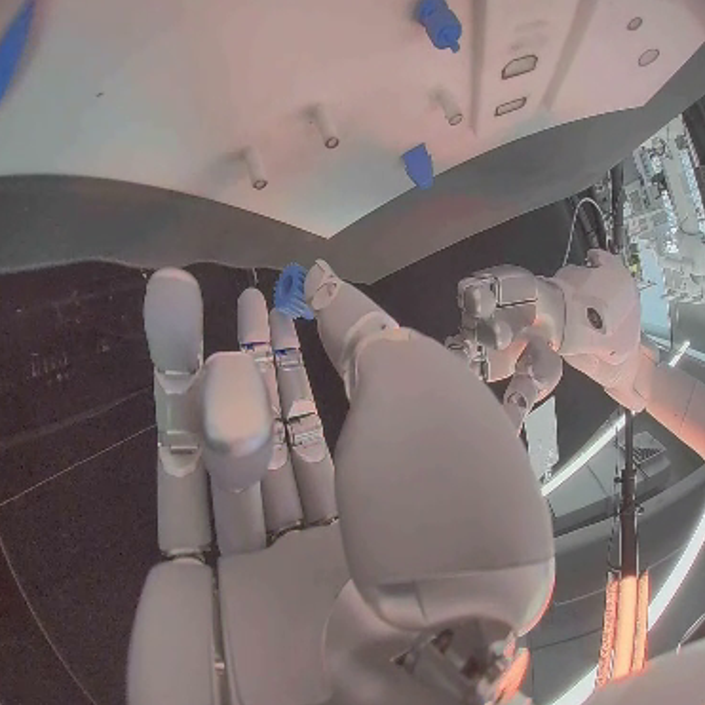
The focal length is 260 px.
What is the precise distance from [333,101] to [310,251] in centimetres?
20.9

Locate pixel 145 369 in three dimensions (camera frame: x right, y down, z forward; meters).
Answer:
(-0.501, 0.026, 0.497)

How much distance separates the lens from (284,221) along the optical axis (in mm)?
210

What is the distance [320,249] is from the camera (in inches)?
12.56

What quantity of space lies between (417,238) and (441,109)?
0.32m

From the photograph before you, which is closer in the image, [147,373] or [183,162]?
[183,162]

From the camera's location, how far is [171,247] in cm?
16.0

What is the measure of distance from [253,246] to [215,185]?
103mm

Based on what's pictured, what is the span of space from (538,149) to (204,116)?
1.049 feet

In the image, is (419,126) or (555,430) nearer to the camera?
(419,126)

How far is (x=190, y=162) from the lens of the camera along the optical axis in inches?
4.07

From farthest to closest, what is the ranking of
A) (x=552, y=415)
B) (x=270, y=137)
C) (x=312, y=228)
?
1. (x=552, y=415)
2. (x=312, y=228)
3. (x=270, y=137)

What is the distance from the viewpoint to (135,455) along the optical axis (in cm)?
43.9

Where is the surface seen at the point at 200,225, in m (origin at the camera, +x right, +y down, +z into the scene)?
(-0.108, -0.075, 0.157)

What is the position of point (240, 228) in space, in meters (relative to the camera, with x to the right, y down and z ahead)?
(-0.092, -0.083, 0.191)

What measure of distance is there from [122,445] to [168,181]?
55.4 cm

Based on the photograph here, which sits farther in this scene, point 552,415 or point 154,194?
point 552,415

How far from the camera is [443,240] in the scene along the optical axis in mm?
519

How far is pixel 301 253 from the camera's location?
1.003ft

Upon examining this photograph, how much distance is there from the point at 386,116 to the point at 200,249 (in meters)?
0.16

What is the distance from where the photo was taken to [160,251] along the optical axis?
0.16 metres

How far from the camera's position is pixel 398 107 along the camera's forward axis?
128mm

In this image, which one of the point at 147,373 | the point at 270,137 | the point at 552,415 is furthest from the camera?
the point at 552,415
